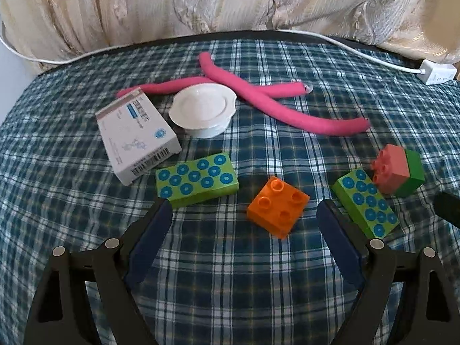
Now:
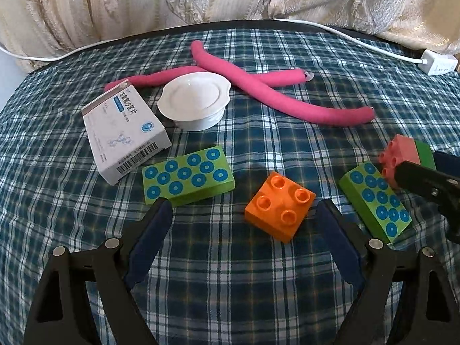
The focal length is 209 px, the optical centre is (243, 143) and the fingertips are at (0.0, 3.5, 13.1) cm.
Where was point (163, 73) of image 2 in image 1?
[173, 83]
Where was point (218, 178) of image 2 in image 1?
[224, 181]
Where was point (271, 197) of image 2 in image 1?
[270, 198]
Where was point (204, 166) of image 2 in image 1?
[212, 170]
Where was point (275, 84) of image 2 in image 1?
[277, 96]
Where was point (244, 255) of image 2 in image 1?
[245, 249]
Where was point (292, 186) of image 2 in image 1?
[290, 189]
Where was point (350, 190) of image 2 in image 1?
[342, 194]
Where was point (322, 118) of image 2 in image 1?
[320, 128]
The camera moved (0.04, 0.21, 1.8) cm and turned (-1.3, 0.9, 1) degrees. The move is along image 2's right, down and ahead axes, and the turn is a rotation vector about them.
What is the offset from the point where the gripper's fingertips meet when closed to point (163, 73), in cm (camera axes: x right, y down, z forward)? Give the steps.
In image 1: (173, 83)
Lens distortion: too large to triangulate
Estimated depth ~ 20.1 cm
Right of the camera ~ -8.5 cm
Down from the camera ~ -7.3 cm
Offset = (right, down, depth) - fingertips = (-8.5, -7.3, 20.1) - (0.0, 3.5, 13.1) = (-8.5, -10.8, 7.0) cm
Would closing now pinch that exact spot? no
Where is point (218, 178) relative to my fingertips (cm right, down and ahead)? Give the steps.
In image 1: (224, 181)
Lens distortion: small
Corrected for the turn = (224, 181) rotated by (1.3, -0.9, -1) degrees = (221, 177)
Parallax in x = 221 - 218 = 3 px, too small to triangulate
Estimated depth ~ 13.0 cm
Right of the camera = (x - centre x) * depth / focal length = (218 - 243) * 13.0 / 209 = -1.6 cm
Down from the camera = (y - centre y) * depth / focal length = (178 - 143) * 13.0 / 209 = 2.2 cm
Offset = (right, down, depth) - fingertips = (-1.6, 2.2, 13.0) - (0.0, 3.5, 13.1) = (-1.6, -1.3, -0.1) cm
Would closing now pinch that exact spot? maybe
